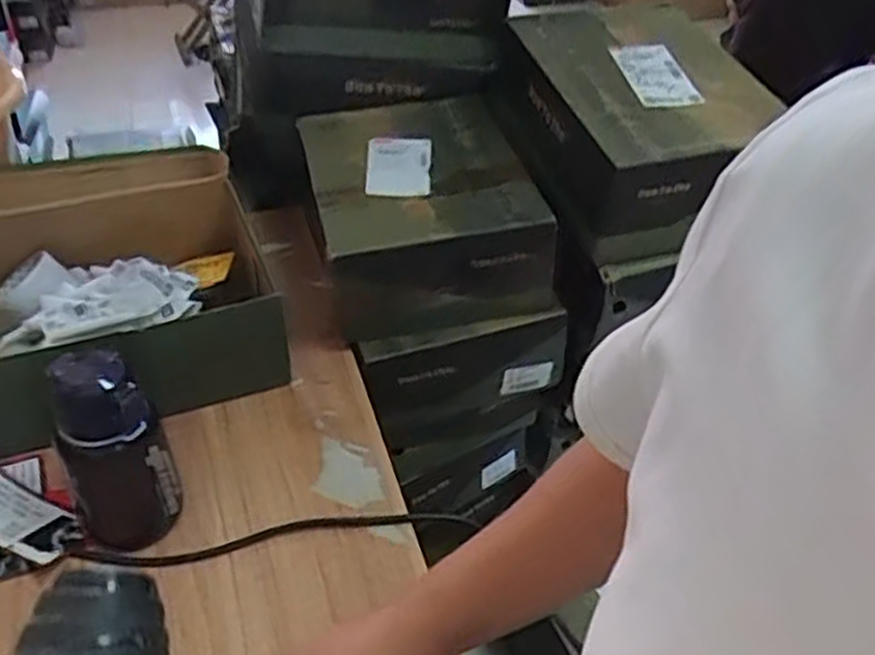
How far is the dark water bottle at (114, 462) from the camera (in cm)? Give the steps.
Endpoints: (80, 350), (146, 547)
Actual size ≈ 18.0 cm
Apparent size = √((146 - 80)² + (547 - 350)²) = 208 px
Focal length ≈ 820 px
Depth = focal length × actual size / apparent size = 820 × 18.0 / 208 = 71.0 cm
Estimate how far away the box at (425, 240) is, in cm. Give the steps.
Endpoints: (323, 249), (550, 210)
Actual size ≈ 28.9 cm
Apparent size = √((550 - 323)² + (249 - 210)²) = 230 px
Depth = focal length × actual size / apparent size = 820 × 28.9 / 230 = 103.0 cm
